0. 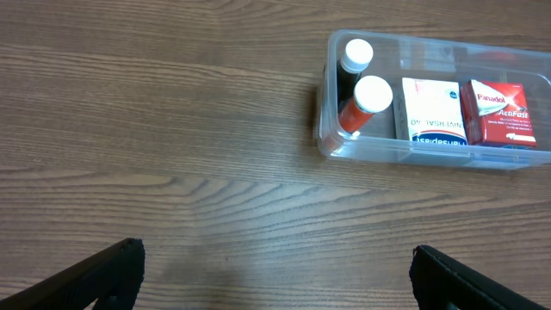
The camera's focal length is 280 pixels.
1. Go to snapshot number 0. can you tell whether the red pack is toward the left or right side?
right
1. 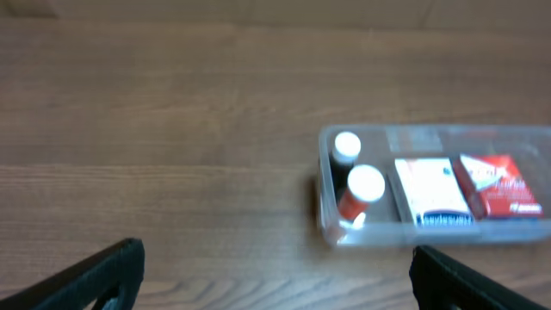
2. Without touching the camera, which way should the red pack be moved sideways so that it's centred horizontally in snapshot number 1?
left
